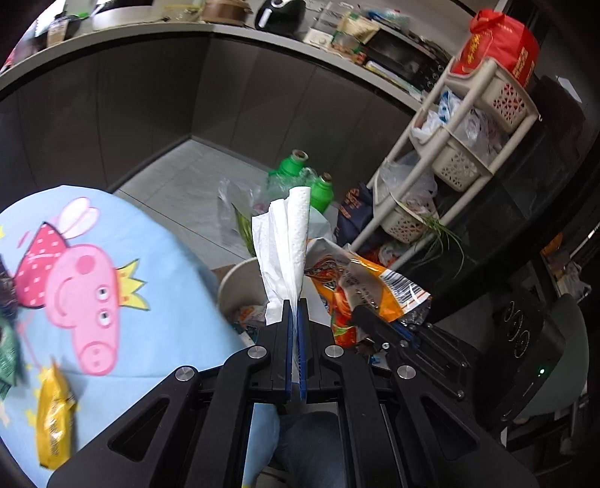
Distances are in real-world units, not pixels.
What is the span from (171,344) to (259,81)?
1.218 m

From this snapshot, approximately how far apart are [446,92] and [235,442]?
0.903 m

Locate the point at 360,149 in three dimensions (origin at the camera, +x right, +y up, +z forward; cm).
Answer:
(33.9, 52.3, 106.2)

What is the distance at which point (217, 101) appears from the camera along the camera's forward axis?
106.2 centimetres

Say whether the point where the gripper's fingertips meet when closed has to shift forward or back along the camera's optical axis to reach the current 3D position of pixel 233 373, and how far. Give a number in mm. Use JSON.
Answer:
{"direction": "back", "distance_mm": 64}

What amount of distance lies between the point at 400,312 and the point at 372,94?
106.8cm

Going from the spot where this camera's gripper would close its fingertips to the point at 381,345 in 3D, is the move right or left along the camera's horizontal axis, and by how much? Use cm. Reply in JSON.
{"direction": "right", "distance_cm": 6.5}

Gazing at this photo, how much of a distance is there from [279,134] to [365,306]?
1.188 metres

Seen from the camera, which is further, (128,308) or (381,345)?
(128,308)

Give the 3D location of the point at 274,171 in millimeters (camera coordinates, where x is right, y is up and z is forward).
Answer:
(-86, 351, 960)

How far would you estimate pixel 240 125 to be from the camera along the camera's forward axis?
3.785 feet

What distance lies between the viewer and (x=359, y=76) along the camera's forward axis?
30.71 inches

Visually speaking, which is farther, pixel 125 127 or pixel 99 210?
pixel 125 127

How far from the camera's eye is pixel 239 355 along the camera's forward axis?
0.076m

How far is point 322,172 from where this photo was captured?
1.234 metres

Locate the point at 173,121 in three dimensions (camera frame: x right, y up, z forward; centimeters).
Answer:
(-68.5, 74.1, 102.2)

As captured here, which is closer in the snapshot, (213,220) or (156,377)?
(156,377)

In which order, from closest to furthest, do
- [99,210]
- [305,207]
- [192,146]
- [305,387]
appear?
[305,387] < [305,207] < [99,210] < [192,146]

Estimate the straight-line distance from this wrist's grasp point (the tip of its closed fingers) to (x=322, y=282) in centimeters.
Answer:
8.3

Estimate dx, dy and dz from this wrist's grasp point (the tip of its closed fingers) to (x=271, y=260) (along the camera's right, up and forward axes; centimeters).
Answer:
(-1.3, 3.0, 0.3)

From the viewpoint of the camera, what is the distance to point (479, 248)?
50.0 centimetres

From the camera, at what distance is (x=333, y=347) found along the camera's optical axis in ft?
0.266

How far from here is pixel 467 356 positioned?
0.480ft

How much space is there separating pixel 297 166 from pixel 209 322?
82.7cm

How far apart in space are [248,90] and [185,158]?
542 millimetres

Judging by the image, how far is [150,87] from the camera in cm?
68.8

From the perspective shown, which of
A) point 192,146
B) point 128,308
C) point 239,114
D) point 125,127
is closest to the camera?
point 128,308
